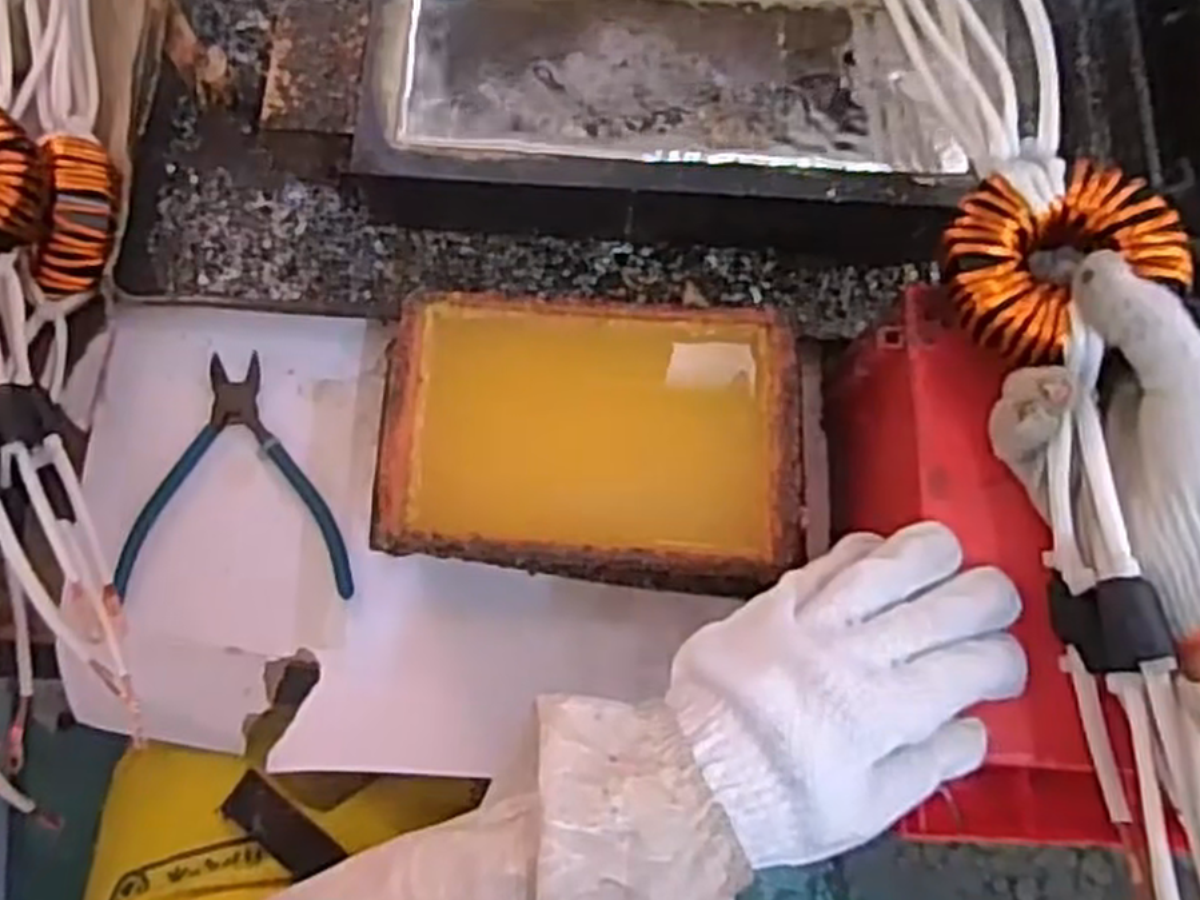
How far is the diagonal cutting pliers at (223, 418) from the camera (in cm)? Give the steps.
Edge pixels: (257, 357), (121, 604)
Actual size across the view: about 15.5 cm
Apparent size = sqrt((257 - 121)^2 + (604 - 357)^2) = 282 px
Focal length: about 1060 px
Distance from the camera = focal length * actual size / apparent size = 1060 * 15.5 / 282 = 58.3 cm
